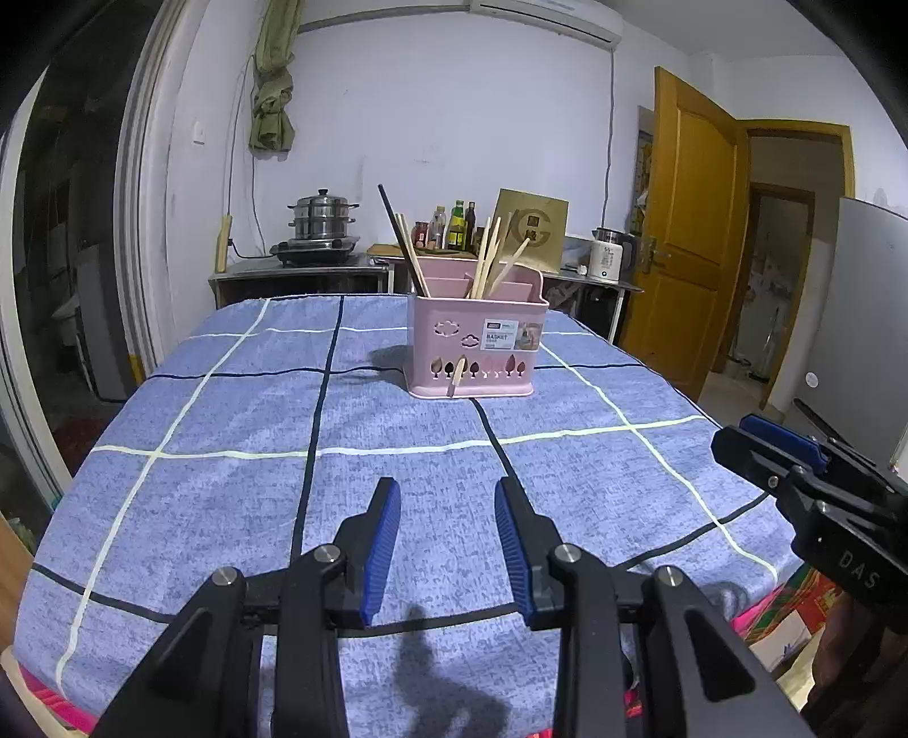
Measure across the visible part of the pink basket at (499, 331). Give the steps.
True span ≈ 14.5 cm
Opposite edges: (408, 326), (541, 333)
Span in the image = sqrt((541 - 408)^2 + (333 - 326)^2) = 133 px
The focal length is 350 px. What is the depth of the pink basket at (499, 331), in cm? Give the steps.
Depth = focal length * true span / span in the image = 350 * 14.5 / 133 = 38.2 cm
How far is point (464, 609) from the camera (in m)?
0.171
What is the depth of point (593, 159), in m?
1.452
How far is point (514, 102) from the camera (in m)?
1.280
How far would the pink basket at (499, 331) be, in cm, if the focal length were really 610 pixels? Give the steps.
Depth = focal length * true span / span in the image = 610 * 14.5 / 133 = 66.5 cm
